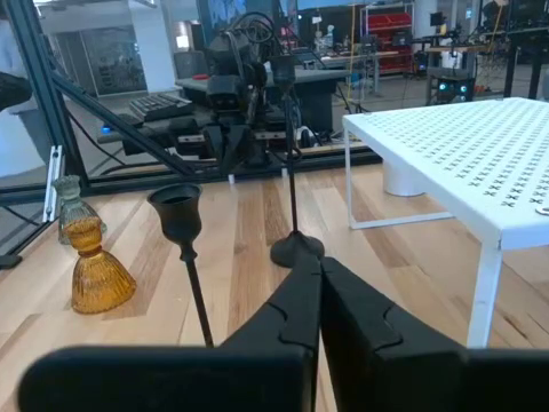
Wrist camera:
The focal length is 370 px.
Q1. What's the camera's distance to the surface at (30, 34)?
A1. Approx. 25.1 in.

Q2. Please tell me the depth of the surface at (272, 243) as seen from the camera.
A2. Approx. 19.4 in.

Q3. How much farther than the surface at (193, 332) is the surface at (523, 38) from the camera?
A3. Approx. 124.9 in.

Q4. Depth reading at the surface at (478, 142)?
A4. Approx. 11.8 in.

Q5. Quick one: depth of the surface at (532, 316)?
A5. Approx. 12.6 in.

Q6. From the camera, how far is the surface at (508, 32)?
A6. Approx. 140.3 in.

